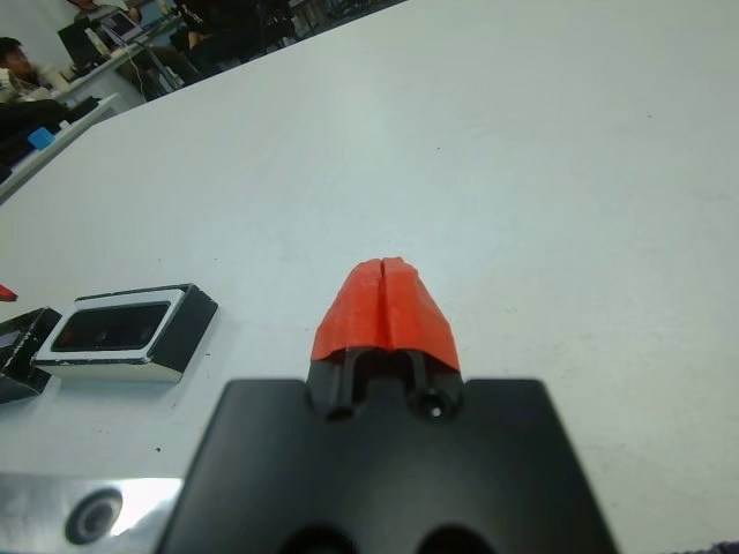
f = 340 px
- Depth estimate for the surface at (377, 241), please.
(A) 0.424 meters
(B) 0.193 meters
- B
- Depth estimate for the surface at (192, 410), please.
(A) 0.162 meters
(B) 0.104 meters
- A
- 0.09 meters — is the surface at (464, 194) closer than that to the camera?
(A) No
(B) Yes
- A
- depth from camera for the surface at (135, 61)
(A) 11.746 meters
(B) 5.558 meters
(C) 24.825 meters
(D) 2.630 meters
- D
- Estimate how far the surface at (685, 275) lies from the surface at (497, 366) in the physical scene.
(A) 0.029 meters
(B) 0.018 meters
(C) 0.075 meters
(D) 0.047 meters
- C
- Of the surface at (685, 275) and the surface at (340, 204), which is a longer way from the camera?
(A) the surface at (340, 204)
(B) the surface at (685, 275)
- A
